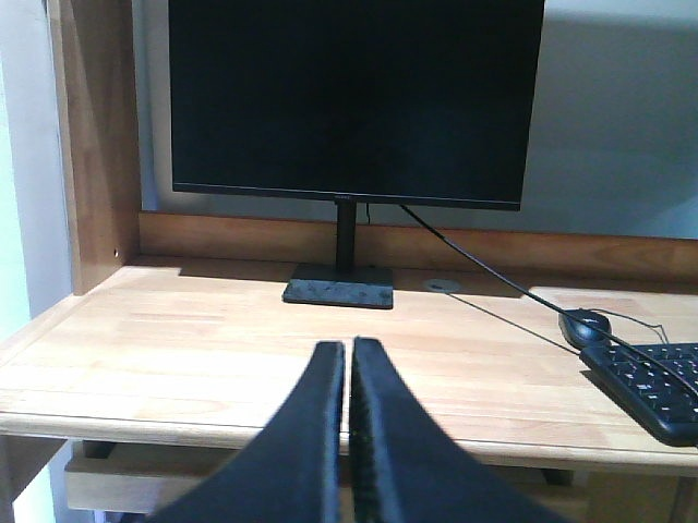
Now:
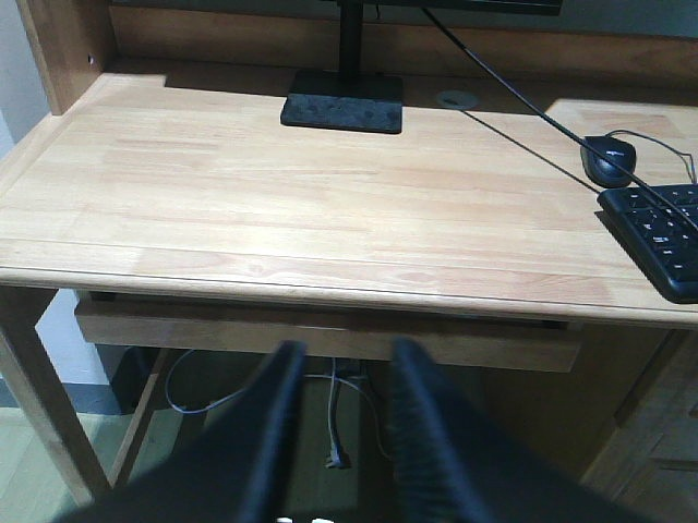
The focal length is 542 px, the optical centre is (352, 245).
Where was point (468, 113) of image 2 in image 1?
[453, 296]
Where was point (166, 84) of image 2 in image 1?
[180, 274]
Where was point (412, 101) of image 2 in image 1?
[402, 286]
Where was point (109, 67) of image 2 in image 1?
[130, 261]
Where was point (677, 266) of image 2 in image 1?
[665, 408]
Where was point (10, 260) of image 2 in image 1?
[16, 407]
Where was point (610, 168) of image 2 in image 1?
[587, 332]
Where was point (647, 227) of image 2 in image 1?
[629, 376]
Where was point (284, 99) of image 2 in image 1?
[285, 284]
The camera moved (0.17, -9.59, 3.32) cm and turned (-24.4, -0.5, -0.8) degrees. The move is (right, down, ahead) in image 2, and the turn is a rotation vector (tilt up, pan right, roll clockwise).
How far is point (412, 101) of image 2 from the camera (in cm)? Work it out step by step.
In image 1: (402, 286)
Lens distortion: small
With the camera's turn undone = (402, 286) rotated by (24.4, 0.5, 0.8) degrees = (411, 48)
Shift in y = 48 - 101 = -53 px
Pixels from centre = 48 - 245 = -197 px
Depth = (focal length * move down - pixels from centre * move ahead) / shift = (542 * (-9.59) - (-197) * 3.32) / (-53) = (-5197.78 - (-654.04)) / (-53) = -4543.74 / (-53) = 85.7 cm
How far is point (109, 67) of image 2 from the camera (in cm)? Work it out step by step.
In image 1: (130, 261)
Lens distortion: small
With the camera's turn undone = (130, 261) rotated by (24.4, 0.5, 0.8) degrees = (119, 15)
Shift in y = 15 - 67 = -52 px
Pixels from centre = 15 - 245 = -230 px
Depth = (focal length * move down - pixels from centre * move ahead) / shift = (542 * (-9.59) - (-230) * 3.32) / (-52) = (-5197.78 - (-763.6)) / (-52) = -4434.18 / (-52) = 85.3 cm
